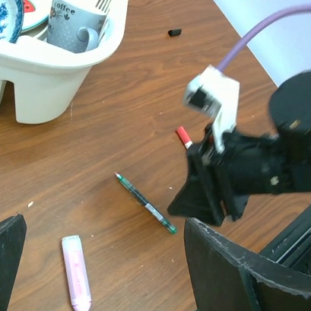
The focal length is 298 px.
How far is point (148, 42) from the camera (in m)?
0.583
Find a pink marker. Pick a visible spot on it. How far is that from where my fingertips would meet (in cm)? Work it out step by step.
Where the fingertips would meet: pixel (103, 224), depth ≈ 14.8 cm
Pink marker: pixel (76, 278), depth ≈ 34.3 cm
Forward = object depth - fingertip depth = 34.3 - 14.8 = 19.5 cm
Right of the fingertips ≈ -4.2 cm
Down from the fingertips ≈ 9.6 cm
Total distance = sqrt(forward^2 + right^2 + down^2) = sqrt(19.5^2 + (-4.2)^2 + 9.6^2) = 22.1 cm
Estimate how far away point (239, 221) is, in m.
0.491
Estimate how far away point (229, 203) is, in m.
0.312
